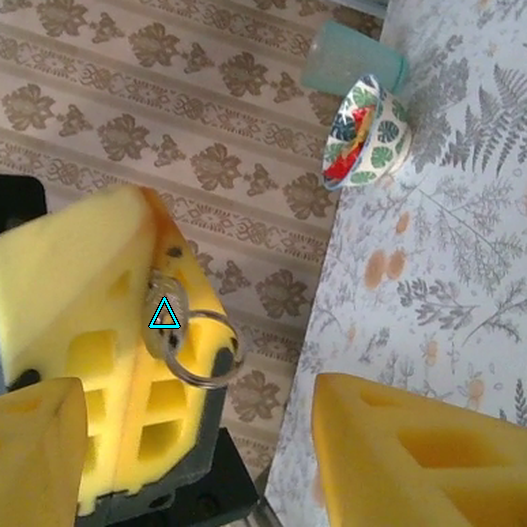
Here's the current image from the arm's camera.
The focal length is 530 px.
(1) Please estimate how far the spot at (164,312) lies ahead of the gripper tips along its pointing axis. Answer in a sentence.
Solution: The forward offset of the spot at (164,312) from the gripper's fingertips along the gripper's pointing direction is 1.1 cm.
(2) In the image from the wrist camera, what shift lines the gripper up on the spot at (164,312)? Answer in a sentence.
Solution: Lining up the fingers on the spot at (164,312) means moving them 0.7 cm to the left and 1.1 cm up.
